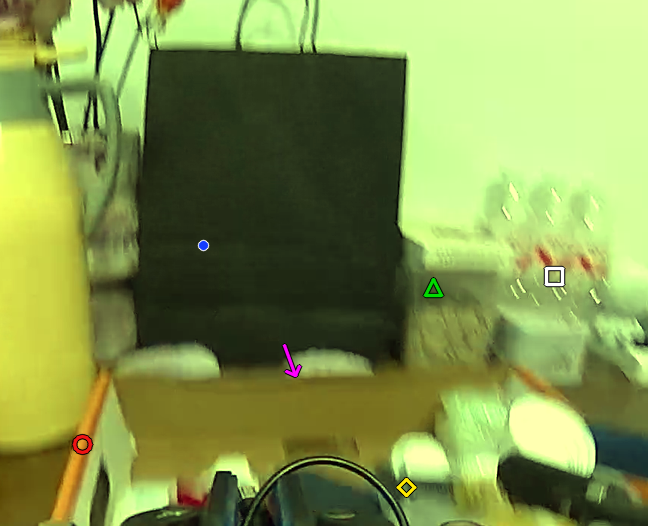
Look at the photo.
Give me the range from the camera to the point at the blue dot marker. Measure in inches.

Roughly 21.3 in

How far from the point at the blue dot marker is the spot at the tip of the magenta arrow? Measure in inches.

Roughly 7.6 in

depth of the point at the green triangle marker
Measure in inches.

Roughly 22.3 in

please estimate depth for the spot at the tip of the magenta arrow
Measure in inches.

Roughly 16.0 in

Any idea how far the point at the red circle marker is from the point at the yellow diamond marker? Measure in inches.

Roughly 7.4 in

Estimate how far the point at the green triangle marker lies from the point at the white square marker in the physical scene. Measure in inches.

Roughly 7.9 in

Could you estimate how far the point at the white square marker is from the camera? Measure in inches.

Roughly 26.1 in

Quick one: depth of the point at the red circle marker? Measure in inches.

Roughly 10.9 in

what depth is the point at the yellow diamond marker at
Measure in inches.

Roughly 12.1 in

